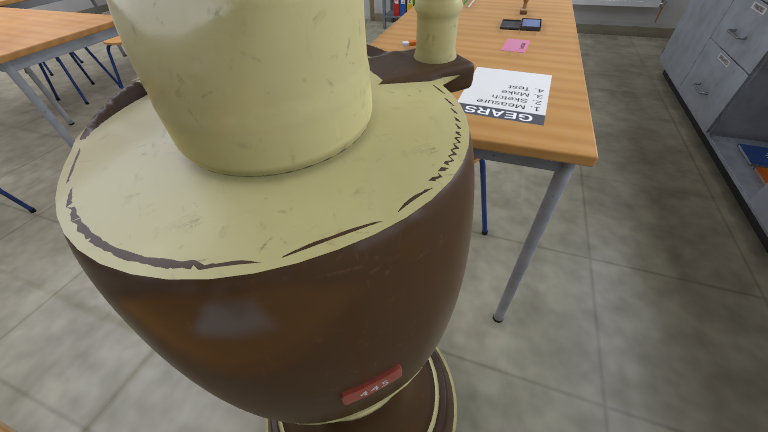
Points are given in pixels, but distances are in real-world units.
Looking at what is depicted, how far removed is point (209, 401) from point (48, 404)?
0.54 meters

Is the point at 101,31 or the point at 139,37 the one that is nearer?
the point at 139,37

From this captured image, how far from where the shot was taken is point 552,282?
1301 mm

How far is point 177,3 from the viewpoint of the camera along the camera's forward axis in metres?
0.17

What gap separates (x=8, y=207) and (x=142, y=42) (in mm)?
2506

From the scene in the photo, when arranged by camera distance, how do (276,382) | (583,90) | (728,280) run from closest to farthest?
(276,382), (583,90), (728,280)

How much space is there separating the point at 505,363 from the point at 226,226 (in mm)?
1140

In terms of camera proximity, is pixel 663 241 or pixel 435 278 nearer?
pixel 435 278

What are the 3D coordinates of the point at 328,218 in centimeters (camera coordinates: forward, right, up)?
(19.7, -3.4, -0.2)

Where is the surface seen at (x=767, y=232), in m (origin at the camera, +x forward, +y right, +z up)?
(1.294, 1.553, -0.067)

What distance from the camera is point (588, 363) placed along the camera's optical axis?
42.38 inches

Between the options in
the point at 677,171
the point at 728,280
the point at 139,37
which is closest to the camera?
the point at 139,37

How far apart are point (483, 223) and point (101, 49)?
4771mm

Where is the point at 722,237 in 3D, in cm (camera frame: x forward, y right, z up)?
(143.0, 151.5, -9.6)

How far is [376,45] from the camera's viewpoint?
114.2 centimetres

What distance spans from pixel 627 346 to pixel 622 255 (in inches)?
17.06

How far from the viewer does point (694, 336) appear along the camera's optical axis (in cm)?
112.6

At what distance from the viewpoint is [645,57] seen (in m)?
2.92

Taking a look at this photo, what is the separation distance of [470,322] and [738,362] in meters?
0.87

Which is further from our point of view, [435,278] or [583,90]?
[583,90]

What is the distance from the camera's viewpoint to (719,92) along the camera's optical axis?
177.6cm

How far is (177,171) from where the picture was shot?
0.23 meters

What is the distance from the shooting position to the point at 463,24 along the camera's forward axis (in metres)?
1.28
